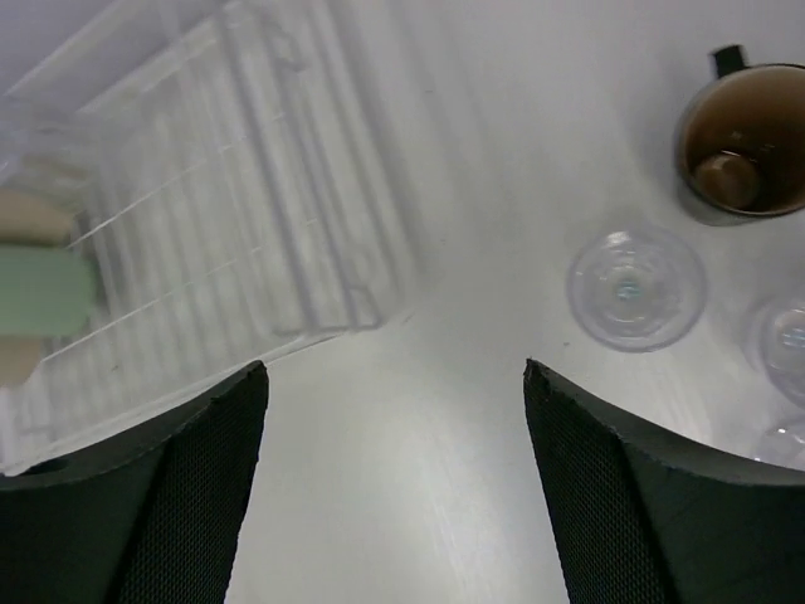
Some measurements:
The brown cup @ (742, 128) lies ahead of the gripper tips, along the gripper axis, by 14.9 centimeters.
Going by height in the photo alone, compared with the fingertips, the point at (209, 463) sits lower.
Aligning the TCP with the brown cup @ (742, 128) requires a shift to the right.
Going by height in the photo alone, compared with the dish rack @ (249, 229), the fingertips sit lower.
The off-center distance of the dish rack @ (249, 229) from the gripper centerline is 12.2 centimeters to the left.
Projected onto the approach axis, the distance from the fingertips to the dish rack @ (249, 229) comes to 23.4 centimeters.
